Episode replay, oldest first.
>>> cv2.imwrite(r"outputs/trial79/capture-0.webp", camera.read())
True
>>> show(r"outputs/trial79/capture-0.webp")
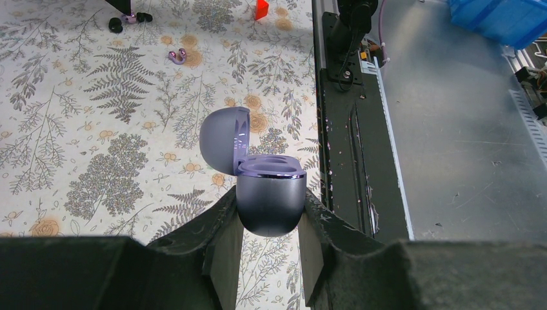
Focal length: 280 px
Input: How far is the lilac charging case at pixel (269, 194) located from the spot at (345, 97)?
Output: ~45.7 cm.
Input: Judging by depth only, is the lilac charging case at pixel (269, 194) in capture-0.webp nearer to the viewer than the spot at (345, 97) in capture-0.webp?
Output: Yes.
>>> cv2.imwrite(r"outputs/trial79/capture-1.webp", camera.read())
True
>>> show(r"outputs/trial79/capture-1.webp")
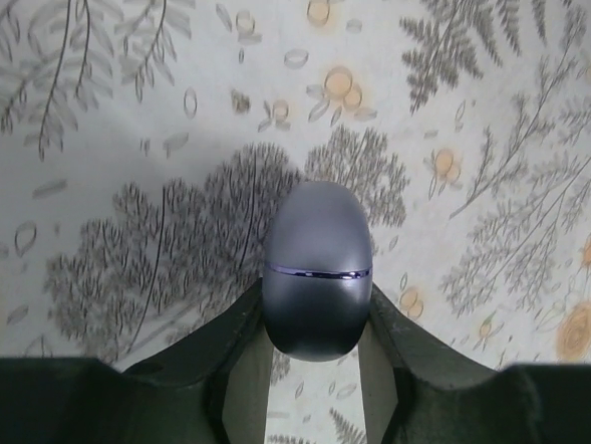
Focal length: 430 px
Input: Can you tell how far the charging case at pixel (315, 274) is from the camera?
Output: ~9.7 cm.
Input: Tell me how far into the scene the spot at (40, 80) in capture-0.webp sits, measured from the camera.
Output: ~41.1 cm.
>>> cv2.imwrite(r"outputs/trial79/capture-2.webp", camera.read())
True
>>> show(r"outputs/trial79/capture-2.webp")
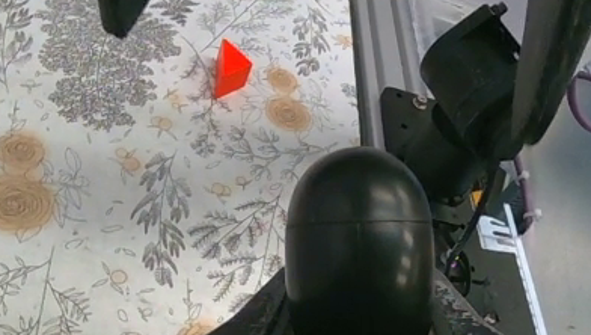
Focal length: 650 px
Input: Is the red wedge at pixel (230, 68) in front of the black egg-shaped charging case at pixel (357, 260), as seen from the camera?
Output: No.
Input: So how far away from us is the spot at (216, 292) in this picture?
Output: ~40.9 cm.
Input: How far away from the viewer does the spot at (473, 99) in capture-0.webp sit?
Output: ~59.6 cm.
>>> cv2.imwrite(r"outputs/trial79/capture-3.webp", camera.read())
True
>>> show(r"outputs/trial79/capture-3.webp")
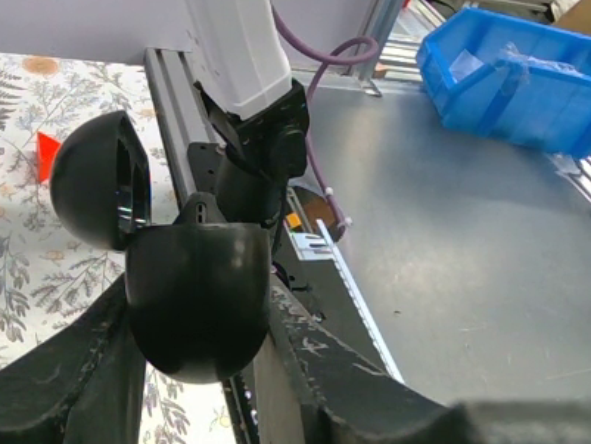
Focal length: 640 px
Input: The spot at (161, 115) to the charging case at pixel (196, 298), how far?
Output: ~62.4 cm.
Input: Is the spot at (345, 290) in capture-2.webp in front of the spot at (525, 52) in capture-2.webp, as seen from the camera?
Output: Yes.
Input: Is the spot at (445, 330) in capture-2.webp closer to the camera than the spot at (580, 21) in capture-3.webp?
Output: Yes.
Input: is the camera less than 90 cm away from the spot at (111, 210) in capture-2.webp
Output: Yes.
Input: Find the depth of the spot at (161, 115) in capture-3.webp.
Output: ~68.8 cm.
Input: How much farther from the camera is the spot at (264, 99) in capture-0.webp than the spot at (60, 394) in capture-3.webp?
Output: 40.7 cm.
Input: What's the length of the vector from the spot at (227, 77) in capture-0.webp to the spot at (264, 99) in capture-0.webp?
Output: ~7.7 cm.
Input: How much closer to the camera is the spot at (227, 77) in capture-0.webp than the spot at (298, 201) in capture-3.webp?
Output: 15.1 cm.
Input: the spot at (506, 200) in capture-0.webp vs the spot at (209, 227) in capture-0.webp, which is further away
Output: The spot at (506, 200) in capture-0.webp.
